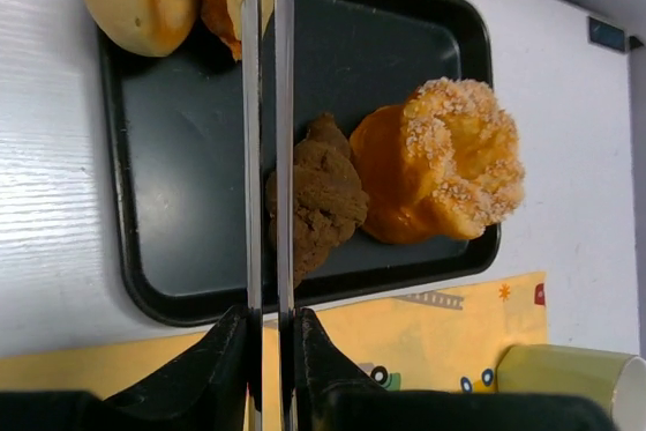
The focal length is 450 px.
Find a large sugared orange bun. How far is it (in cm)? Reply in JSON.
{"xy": [434, 157], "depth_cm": 28.4}
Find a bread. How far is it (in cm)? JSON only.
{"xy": [148, 20], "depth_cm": 21.3}
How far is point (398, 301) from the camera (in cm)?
38.3
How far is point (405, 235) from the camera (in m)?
0.338
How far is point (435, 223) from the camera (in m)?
0.312
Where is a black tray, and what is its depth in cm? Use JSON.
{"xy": [370, 42], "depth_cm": 36.4}
